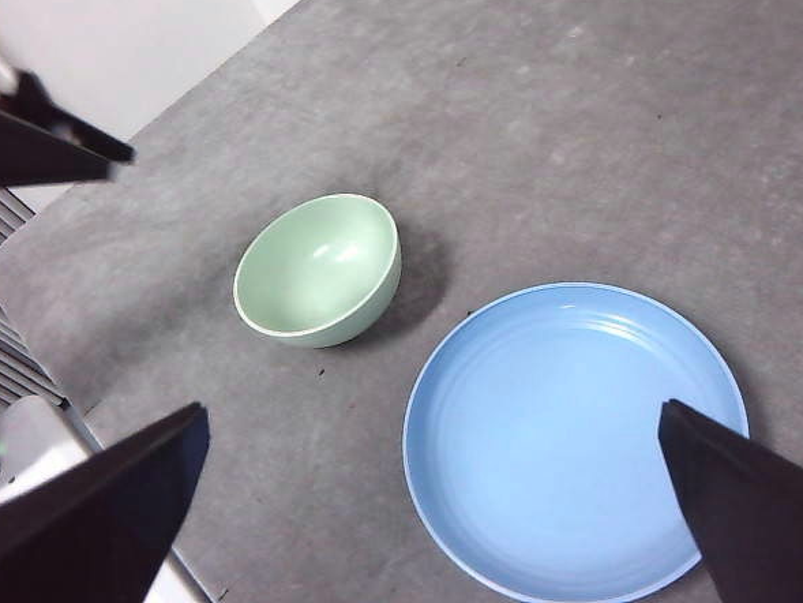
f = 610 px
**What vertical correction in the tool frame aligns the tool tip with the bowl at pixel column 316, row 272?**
116 mm down

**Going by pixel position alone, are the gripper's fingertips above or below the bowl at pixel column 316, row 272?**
below

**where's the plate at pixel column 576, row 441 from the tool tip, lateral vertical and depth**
87 mm to the right, 160 mm down and 209 mm forward

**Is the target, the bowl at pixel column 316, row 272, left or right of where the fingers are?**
left

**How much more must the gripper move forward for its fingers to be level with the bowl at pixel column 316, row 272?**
385 mm

